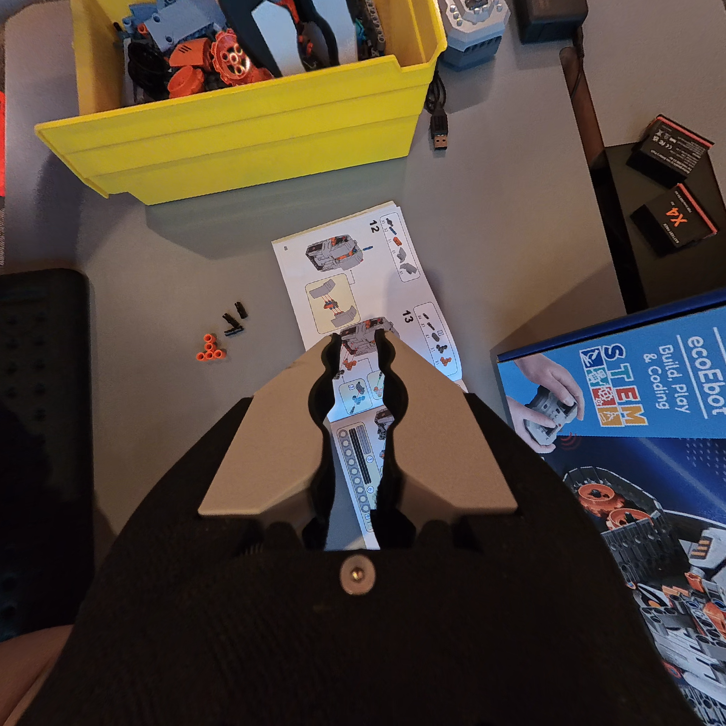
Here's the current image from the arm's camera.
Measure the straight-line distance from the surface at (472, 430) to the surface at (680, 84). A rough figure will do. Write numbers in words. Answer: Forty-seven centimetres
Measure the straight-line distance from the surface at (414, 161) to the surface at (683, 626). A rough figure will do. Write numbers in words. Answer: Thirty-nine centimetres
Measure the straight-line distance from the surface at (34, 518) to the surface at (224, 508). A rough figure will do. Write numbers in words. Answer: Thirty-two centimetres
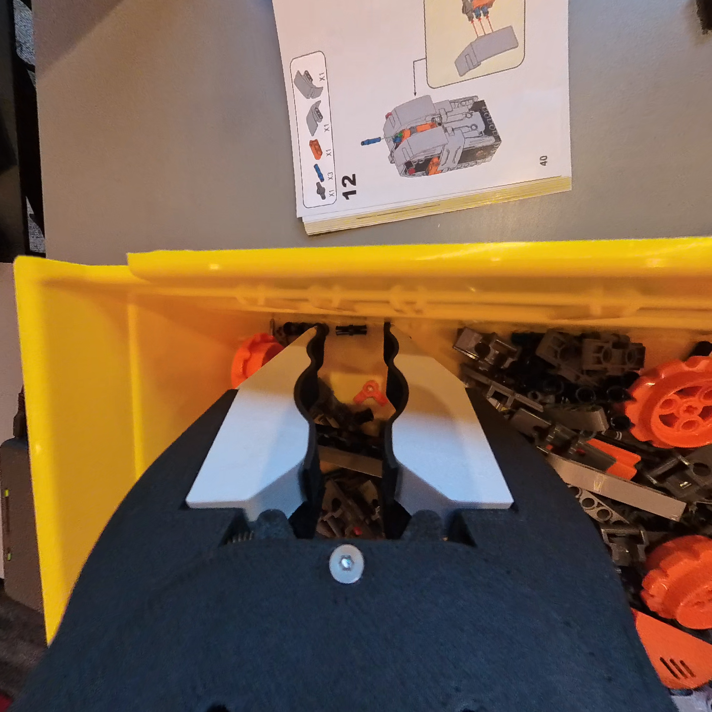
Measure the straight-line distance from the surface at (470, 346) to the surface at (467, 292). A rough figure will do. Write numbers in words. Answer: Eight centimetres
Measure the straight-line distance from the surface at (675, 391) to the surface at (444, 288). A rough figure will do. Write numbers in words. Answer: Eleven centimetres
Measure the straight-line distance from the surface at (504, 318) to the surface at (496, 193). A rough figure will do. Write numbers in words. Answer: Eight centimetres
